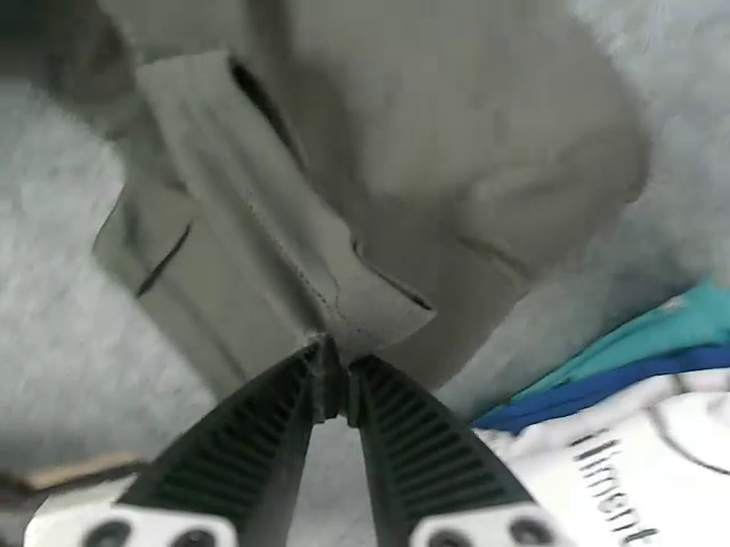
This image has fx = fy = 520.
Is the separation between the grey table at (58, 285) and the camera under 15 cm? No.
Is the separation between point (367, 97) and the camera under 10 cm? No.
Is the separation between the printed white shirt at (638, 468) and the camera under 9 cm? No.
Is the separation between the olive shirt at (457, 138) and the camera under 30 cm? Yes.
